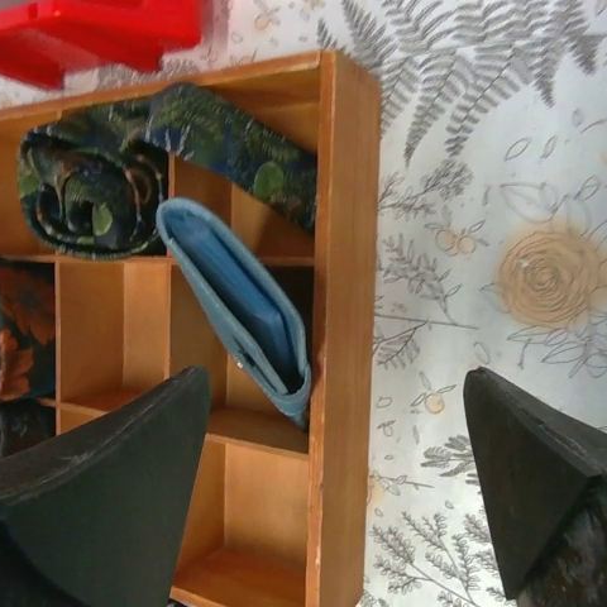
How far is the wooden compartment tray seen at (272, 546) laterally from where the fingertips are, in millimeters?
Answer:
37 millimeters to the left
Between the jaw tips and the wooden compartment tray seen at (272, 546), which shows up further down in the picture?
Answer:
The wooden compartment tray seen at (272, 546)
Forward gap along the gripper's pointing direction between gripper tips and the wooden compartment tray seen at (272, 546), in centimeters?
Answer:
Roughly 1.2 centimeters
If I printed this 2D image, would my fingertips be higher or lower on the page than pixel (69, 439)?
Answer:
Higher
